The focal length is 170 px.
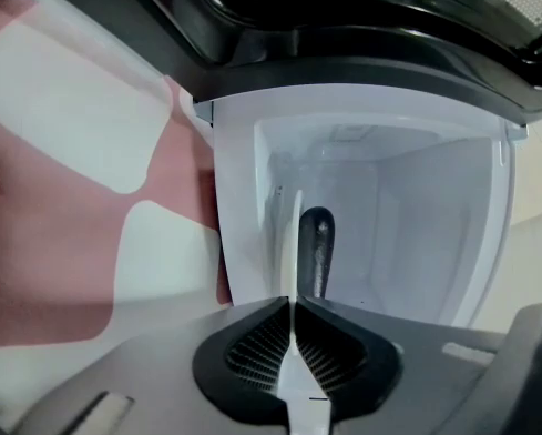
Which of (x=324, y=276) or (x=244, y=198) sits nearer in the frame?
(x=244, y=198)

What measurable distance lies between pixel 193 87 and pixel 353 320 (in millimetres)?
141

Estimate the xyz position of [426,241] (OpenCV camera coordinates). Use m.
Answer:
(0.186, 0.029, 0.150)

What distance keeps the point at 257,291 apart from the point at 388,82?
0.523ft

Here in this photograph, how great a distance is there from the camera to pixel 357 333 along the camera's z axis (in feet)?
0.18

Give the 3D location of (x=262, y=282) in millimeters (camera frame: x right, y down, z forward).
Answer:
(-7, 50, 124)

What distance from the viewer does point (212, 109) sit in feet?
0.32

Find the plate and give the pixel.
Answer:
(296, 229)

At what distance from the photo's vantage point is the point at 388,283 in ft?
0.81

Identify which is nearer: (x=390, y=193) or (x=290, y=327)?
(x=290, y=327)

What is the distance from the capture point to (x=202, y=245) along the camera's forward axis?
0.13 meters

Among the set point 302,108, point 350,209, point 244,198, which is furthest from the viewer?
point 350,209

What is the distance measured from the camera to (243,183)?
0.11 metres

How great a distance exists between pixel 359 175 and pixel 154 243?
0.34m

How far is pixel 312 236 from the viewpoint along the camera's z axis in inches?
6.06

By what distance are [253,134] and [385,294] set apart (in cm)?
33.8

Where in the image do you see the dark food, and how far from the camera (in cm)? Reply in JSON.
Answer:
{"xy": [317, 251], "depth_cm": 15.5}

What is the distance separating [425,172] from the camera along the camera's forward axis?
0.480ft

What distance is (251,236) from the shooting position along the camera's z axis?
0.12m
